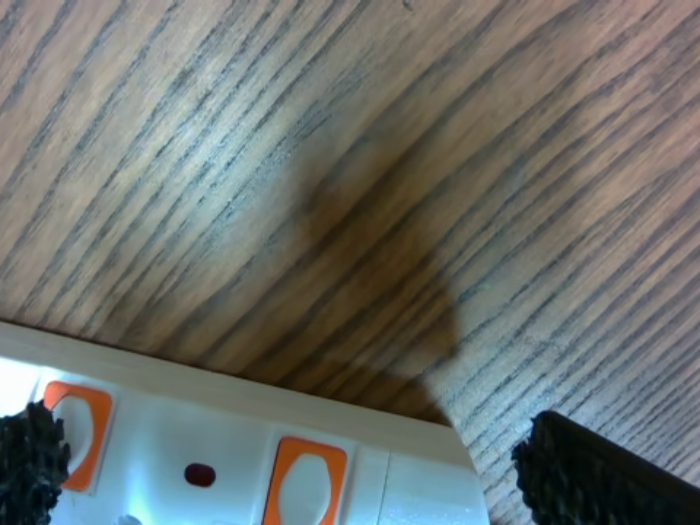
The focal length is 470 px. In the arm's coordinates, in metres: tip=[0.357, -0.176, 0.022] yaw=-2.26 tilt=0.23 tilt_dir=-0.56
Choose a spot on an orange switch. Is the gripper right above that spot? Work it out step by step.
Orange switch: at (306, 487)
Spot straight below the gripper: (302, 398)
Gap right in the picture ≈ 0.002 m
Gap up in the picture ≈ -0.015 m
Picture right, in the arm's axes = (cos(yaw), sin(yaw)) = (cos(-2.26), sin(-2.26)) = (-0.636, -0.772)
Picture up, in the arm's axes = (-sin(yaw), cos(yaw)) = (0.772, -0.636)
Move = gap right × picture right + gap up × picture up = 0.002 × (-0.636, -0.772) + (-0.015) × (0.772, -0.636) = (-0.013, 0.008) m
Target = tip + move = (0.357, -0.176) + (-0.013, 0.008) = (0.344, -0.168) m
Distance to move = √((-0.013)² + 0.008²) = 0.015 m
Lined up (within 0.02 m)? 0.015 < 0.02, so yes
